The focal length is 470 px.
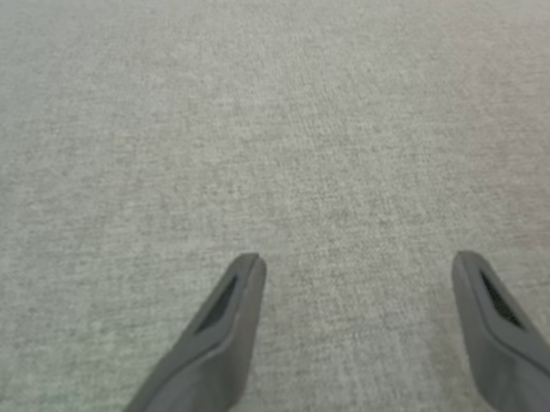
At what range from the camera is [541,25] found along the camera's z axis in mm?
201

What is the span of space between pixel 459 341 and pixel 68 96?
0.503 feet

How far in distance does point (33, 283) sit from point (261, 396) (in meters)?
0.062

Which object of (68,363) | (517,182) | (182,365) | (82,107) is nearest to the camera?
(182,365)

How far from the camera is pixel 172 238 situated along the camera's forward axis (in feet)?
0.405

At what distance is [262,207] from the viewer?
128 millimetres

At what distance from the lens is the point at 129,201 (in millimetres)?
135

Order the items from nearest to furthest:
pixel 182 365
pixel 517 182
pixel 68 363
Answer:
pixel 182 365, pixel 68 363, pixel 517 182

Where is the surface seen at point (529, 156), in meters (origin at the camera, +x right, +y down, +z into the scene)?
(0.077, -0.015, 0.134)

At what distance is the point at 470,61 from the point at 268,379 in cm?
14.6

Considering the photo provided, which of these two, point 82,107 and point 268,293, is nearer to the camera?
point 268,293

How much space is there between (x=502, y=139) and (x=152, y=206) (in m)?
0.107

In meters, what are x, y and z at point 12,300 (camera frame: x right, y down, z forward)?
(-0.059, 0.021, 0.116)

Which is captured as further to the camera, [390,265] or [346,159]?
[346,159]

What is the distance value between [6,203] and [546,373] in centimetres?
13.7

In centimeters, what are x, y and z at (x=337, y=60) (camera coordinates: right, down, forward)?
(2.4, -5.7, 18.3)

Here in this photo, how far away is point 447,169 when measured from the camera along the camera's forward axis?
133 mm

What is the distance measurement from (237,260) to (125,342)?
3.0 cm

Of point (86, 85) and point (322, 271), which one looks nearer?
point (322, 271)

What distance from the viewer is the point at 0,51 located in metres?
0.211

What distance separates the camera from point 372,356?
0.097m

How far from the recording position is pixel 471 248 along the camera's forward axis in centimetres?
11.3

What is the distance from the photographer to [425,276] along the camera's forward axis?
0.108m
